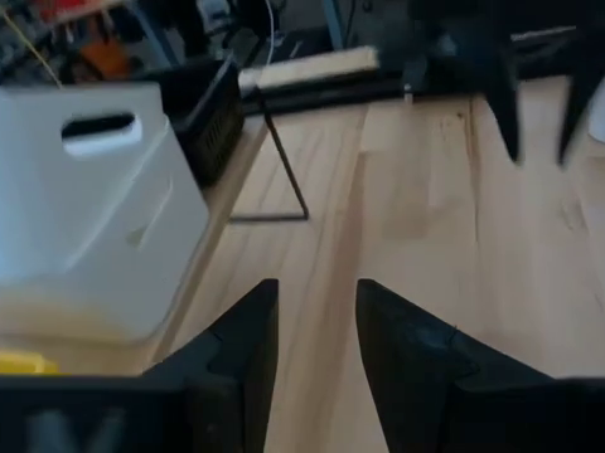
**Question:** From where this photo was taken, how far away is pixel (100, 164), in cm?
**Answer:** About 21.6 cm.

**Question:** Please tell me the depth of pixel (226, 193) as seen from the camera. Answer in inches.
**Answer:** About 13.2 in.

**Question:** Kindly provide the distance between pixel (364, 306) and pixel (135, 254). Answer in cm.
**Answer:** About 17.8 cm.

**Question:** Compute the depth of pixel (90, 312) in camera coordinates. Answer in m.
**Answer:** About 0.215 m.

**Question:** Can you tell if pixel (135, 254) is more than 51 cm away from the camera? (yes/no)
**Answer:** No.

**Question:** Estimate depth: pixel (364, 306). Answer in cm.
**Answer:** About 9.9 cm.

